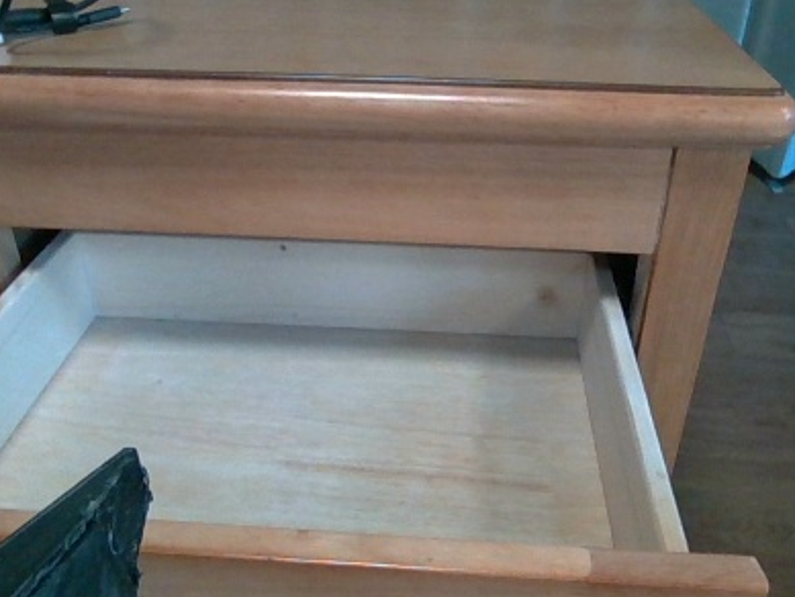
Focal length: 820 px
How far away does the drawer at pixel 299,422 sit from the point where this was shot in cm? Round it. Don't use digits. forty-seven centimetres
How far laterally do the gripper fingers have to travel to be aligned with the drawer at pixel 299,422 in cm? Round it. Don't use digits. left by seven centimetres
